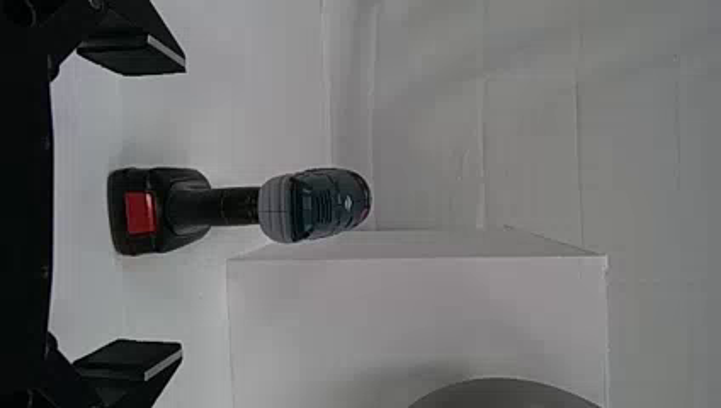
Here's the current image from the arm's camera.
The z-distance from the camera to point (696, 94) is 0.882 m.
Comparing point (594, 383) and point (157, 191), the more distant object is point (594, 383).
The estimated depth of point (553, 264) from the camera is 0.371 m.
